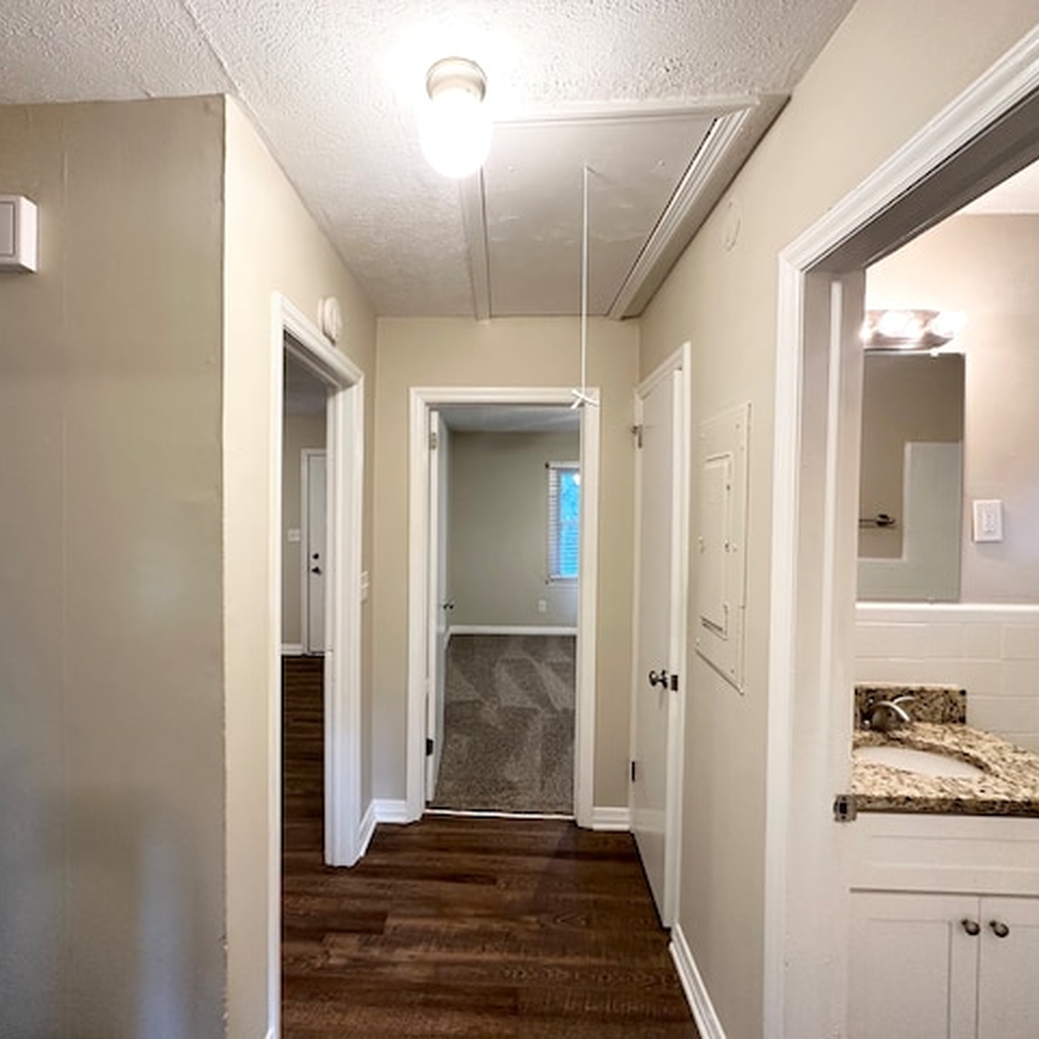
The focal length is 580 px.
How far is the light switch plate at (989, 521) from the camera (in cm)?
175.9
